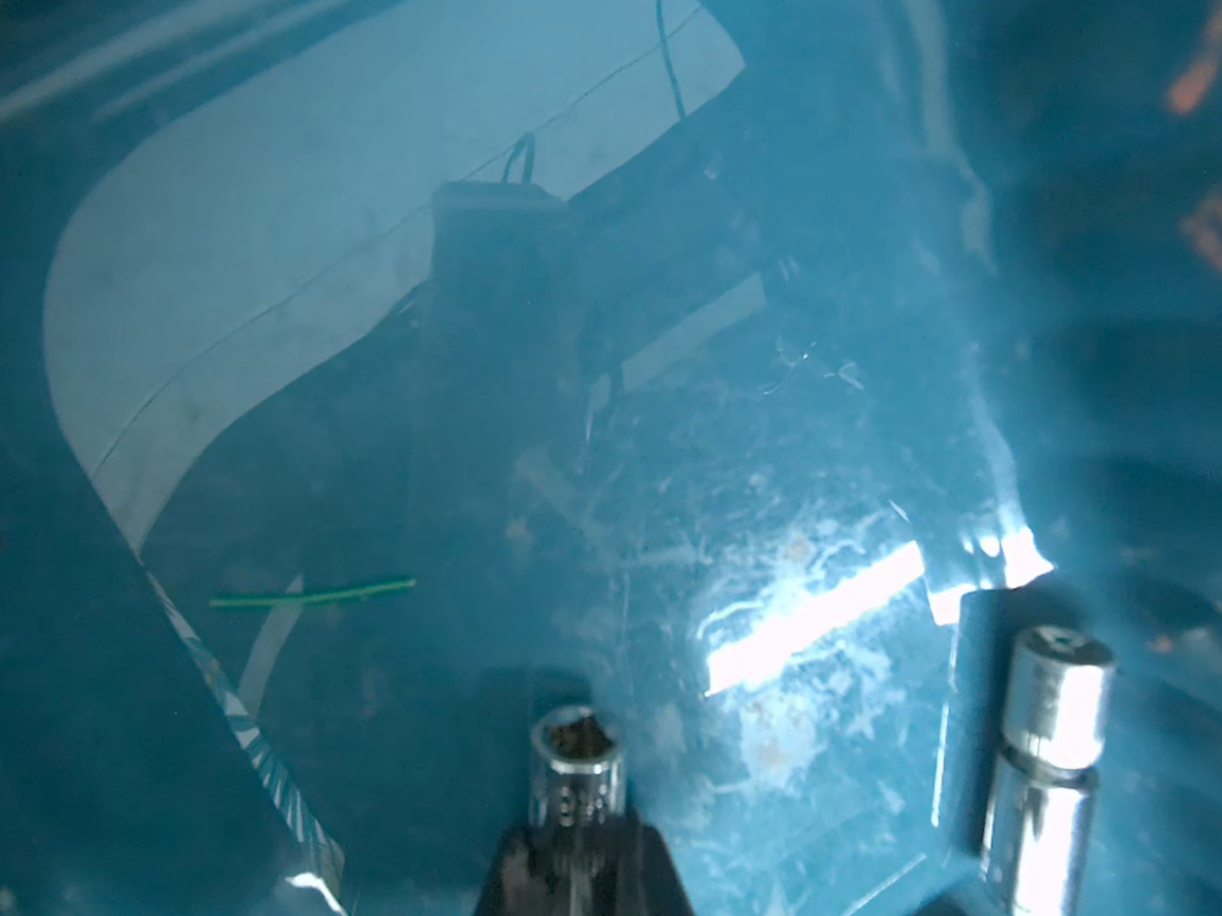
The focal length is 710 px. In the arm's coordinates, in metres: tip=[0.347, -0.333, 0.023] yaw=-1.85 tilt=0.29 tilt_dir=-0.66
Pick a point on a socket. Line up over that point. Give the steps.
Socket: pixel (578, 775)
Spot straight below the gripper: (579, 855)
Offset right in the picture: about -0.001 m
Offset up in the picture: about 0.017 m
Picture right, in the arm's axes = (cos(yaw), sin(yaw)) = (cos(-1.85), sin(-1.85)) = (-0.276, -0.961)
Picture up, in the arm's axes = (-sin(yaw), cos(yaw)) = (0.961, -0.276)
Move = offset right * picture right + offset up * picture up = -0.001 * (-0.276, -0.961) + 0.017 * (0.961, -0.276) = (0.017, -0.004) m
New position = tip + move = (0.347, -0.333) + (0.017, -0.004) = (0.364, -0.337) m
Length of the move = sqrt(0.017^2 + (-0.004)^2) = 0.017 m
Lined up already (within 0.02 m)? 0.017 < 0.02, so yes
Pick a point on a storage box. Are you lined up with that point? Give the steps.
Storage box: pixel (771, 435)
Spot straight below the gripper: (579, 855)
Offset right in the picture: about 0.024 m
Offset up in the picture: about 0.053 m
Picture right, in the arm's axes = (cos(yaw), sin(yaw)) = (cos(-1.85), sin(-1.85)) = (-0.276, -0.961)
Picture up, in the arm's axes = (-sin(yaw), cos(yaw)) = (0.961, -0.276)
Move = offset right * picture right + offset up * picture up = 0.024 * (-0.276, -0.961) + 0.053 * (0.961, -0.276) = (0.044, -0.038) m
New position = tip + move = (0.347, -0.333) + (0.044, -0.038) = (0.391, -0.371) m
Length of the move = sqrt(0.044^2 + (-0.038)^2) = 0.058 m
Lined up (within 0.02 m)? 0.058 >= 0.02, so no
